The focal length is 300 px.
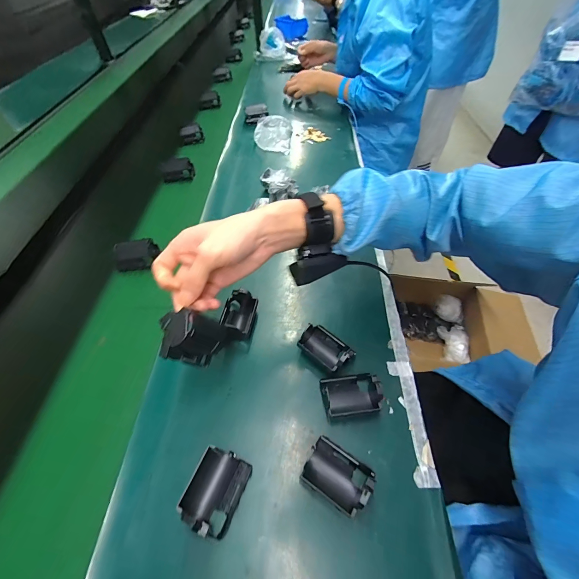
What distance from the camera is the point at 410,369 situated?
0.410 metres

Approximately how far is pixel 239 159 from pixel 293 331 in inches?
19.69

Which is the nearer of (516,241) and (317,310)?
(516,241)

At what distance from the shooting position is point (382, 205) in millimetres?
326

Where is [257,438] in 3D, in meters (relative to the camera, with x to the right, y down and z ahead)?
(-0.039, 0.180, 0.359)

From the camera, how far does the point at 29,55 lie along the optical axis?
160.4cm

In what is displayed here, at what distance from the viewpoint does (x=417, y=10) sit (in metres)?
0.718

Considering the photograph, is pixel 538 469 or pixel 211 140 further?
pixel 211 140

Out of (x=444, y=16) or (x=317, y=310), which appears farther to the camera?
(x=444, y=16)

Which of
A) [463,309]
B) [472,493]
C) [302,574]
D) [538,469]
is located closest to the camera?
[538,469]

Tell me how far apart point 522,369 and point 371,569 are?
35.3 cm

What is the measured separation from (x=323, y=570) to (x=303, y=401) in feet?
0.532

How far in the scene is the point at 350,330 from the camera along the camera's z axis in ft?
1.507

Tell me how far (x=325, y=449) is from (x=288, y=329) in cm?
17.0

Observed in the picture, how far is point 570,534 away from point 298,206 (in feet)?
1.167

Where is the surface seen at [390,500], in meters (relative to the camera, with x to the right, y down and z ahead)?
(0.111, 0.232, 0.327)

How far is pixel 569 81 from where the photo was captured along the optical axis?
2.654 feet

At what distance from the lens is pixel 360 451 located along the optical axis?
0.351m

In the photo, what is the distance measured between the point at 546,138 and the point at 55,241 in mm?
1553

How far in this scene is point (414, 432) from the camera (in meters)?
0.362

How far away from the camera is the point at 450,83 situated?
1.271 metres

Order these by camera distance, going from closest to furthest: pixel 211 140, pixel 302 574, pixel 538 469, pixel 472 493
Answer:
pixel 538 469 → pixel 302 574 → pixel 472 493 → pixel 211 140

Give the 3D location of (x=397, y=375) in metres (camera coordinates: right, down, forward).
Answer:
(0.148, 0.118, 0.409)
